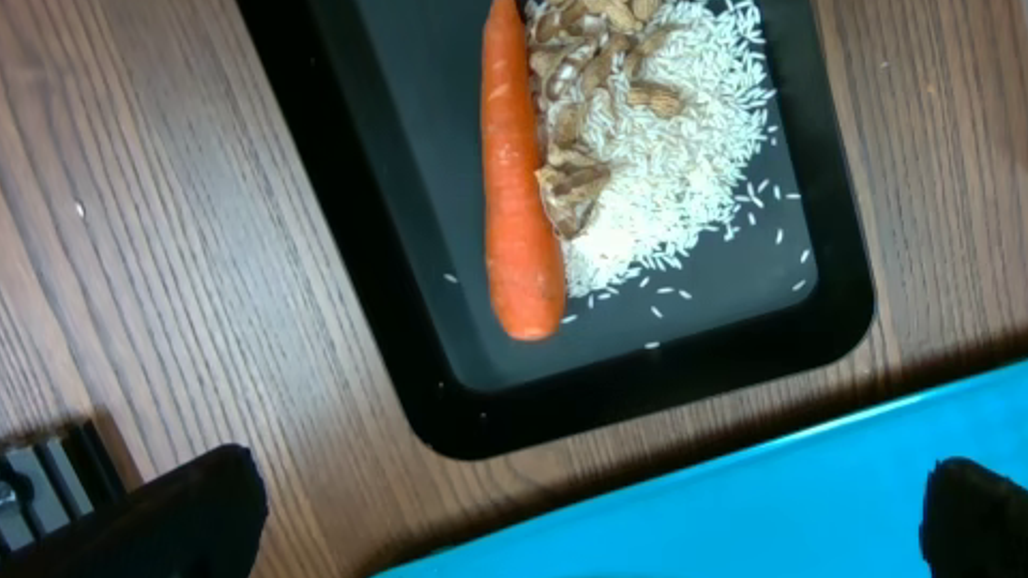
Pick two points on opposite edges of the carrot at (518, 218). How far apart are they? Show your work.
Physical size ≈ 12.9 cm
Opposite edges: (492, 4), (534, 338)
Size in the image = √((534 − 492)² + (338 − 4)²) = 337 px
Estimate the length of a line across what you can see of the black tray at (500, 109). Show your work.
Physical size ≈ 19.2 cm
Opposite edges: (305, 162), (812, 26)
Size in the image = √((812 − 305)² + (162 − 26)²) = 525 px
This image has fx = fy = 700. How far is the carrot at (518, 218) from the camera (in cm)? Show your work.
Distance = focal length × physical size / size in the image = 700 × 12.9 / 337 = 26.8 cm
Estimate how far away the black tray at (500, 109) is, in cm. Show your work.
Distance = focal length × physical size / size in the image = 700 × 19.2 / 525 = 25.6 cm
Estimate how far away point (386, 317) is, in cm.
28.1
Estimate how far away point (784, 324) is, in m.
0.299
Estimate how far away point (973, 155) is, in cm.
28.8
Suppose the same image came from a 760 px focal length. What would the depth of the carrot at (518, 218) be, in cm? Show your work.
Distance = focal length × physical size / size in the image = 760 × 12.9 / 337 = 29.1 cm
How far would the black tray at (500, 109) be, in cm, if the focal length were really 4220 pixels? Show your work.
Distance = focal length × physical size / size in the image = 4220 × 19.2 / 525 = 154.3 cm
